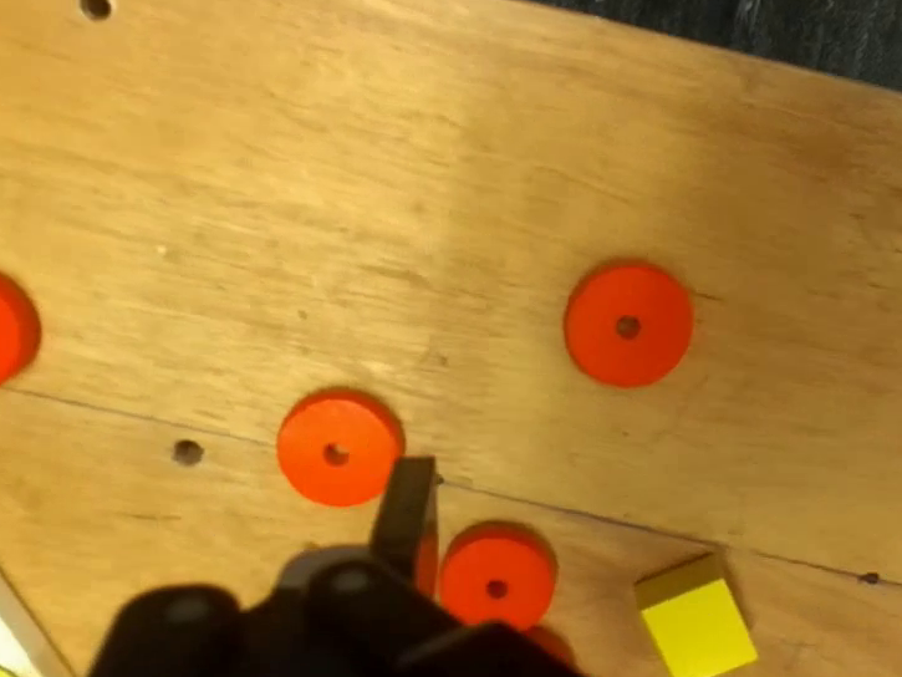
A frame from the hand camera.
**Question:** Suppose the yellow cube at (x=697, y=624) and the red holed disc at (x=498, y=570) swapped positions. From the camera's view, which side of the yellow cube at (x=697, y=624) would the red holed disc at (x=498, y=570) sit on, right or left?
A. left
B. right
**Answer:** B

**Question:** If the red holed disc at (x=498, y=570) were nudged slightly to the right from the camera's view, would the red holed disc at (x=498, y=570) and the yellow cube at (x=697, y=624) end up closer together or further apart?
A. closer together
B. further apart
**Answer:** A

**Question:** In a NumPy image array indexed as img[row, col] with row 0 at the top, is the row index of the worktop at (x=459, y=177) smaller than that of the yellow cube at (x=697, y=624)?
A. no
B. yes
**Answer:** B

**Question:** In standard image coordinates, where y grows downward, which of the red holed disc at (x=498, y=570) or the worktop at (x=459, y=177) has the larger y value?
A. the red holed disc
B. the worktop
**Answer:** A

